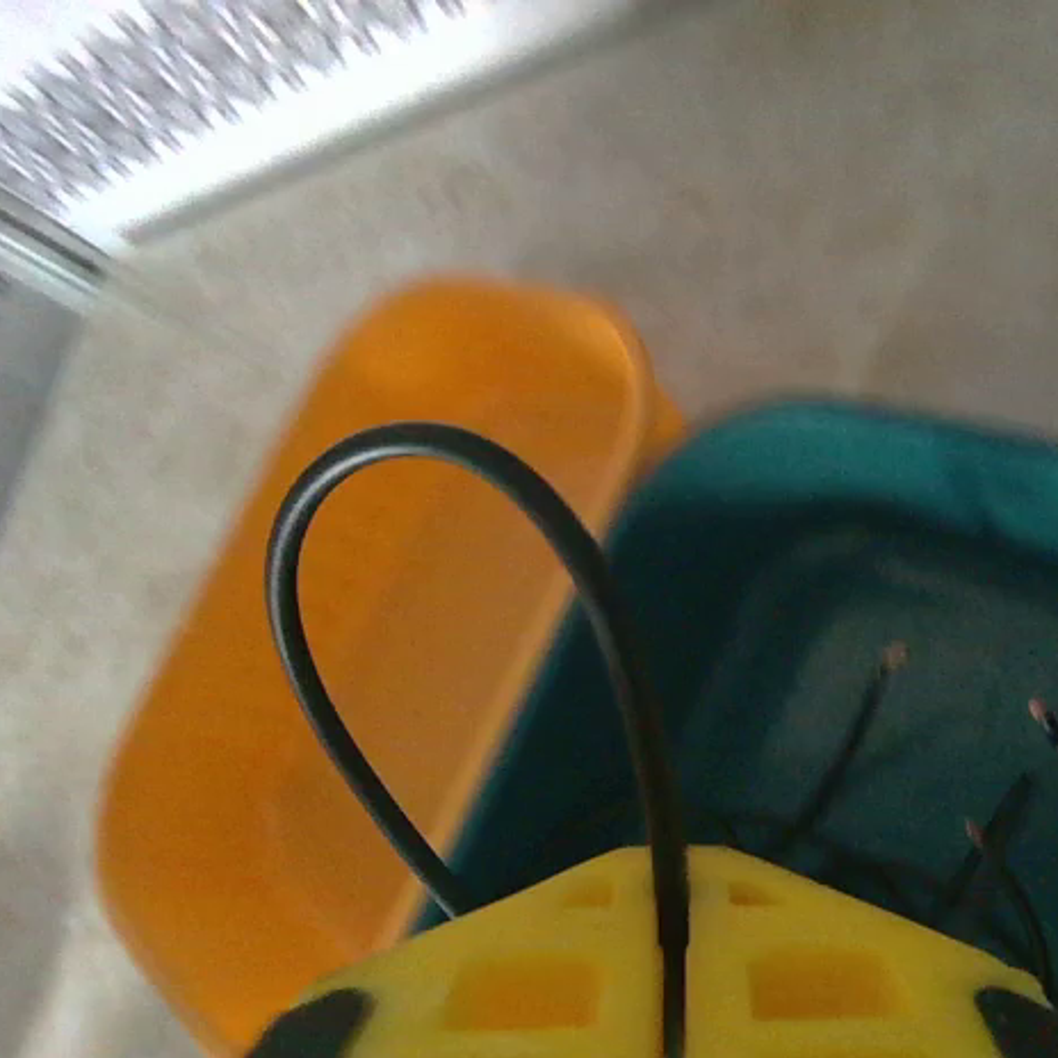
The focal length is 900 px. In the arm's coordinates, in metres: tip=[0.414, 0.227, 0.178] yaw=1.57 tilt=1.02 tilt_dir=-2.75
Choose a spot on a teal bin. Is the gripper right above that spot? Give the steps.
Teal bin: at (812, 534)
Spot straight below the gripper: (1006, 947)
Error right in the picture ≈ -0.034 m
Error up in the picture ≈ 0.114 m
Picture right, in the arm's axes = (cos(yaw), sin(yaw)) = (cos(1.57), sin(1.57)) = (0.001, 1.000)
Picture up, in the arm's axes = (-sin(yaw), cos(yaw)) = (-1.000, 0.001)
Move = error right × picture right + error up × picture up = -0.034 × (0.001, 1.000) + 0.114 × (-1.000, 0.001) = (-0.114, -0.034) m
Target = tip + move = (0.414, 0.227) + (-0.114, -0.034) = (0.300, 0.193) m
Length of the move = √((-0.114)² + (-0.034)²) = 0.119 m
Lined up (within 0.02 m)? 0.119 ≥ 0.02, so no
